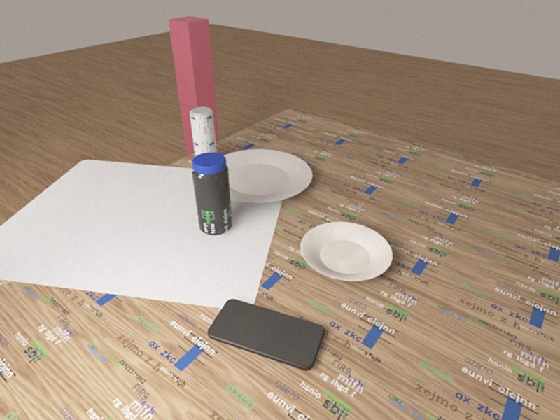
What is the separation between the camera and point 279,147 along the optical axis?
1.056m

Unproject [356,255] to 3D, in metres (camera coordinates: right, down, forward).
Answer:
(0.135, 0.079, 0.691)

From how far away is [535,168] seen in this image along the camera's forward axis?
7.895 feet

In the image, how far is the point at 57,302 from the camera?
0.600 meters

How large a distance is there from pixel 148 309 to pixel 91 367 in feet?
0.357

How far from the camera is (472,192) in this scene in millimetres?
875

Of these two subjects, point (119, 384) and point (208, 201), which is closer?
point (119, 384)

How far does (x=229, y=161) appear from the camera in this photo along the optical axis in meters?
0.958

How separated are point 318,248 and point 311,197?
0.594 ft

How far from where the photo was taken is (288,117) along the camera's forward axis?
48.45 inches

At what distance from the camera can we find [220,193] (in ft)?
2.247

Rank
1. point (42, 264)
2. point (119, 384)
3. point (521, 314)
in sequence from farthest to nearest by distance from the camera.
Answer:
point (42, 264) > point (521, 314) > point (119, 384)

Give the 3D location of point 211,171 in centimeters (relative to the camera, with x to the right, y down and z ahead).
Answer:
(-11.5, -6.5, 65.7)

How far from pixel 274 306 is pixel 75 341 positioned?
281 mm

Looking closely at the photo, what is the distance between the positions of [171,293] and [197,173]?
20.2cm

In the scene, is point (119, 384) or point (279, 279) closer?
point (119, 384)

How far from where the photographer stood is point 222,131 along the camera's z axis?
2822mm

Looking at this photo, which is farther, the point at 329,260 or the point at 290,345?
the point at 329,260

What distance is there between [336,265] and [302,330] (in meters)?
0.153

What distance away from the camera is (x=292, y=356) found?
20.30 inches

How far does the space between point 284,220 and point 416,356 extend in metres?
0.355

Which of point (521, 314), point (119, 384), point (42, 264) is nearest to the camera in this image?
point (119, 384)

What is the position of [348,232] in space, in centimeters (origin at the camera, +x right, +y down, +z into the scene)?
(12.7, 4.2, 73.2)
